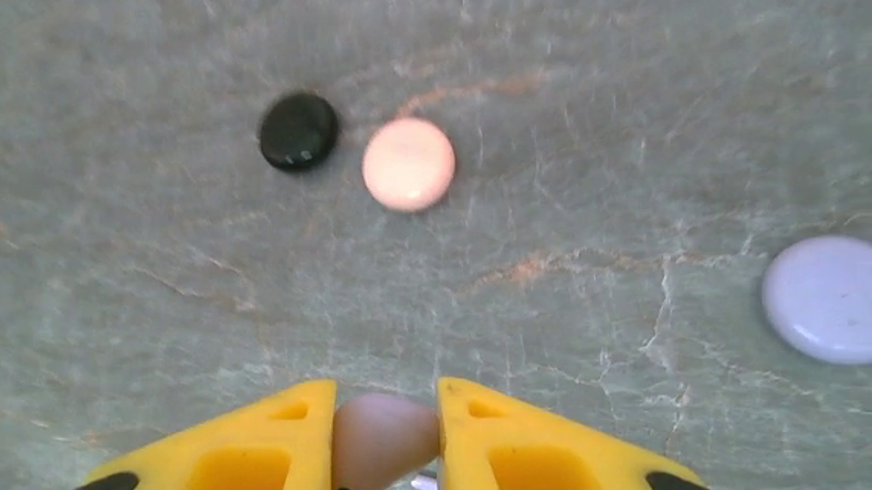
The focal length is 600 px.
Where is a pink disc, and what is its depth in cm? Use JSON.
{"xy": [408, 161], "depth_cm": 30.8}
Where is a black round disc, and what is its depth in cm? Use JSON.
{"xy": [300, 127], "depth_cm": 33.9}
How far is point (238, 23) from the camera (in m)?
0.408
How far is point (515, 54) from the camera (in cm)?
32.8
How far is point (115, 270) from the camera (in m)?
0.379
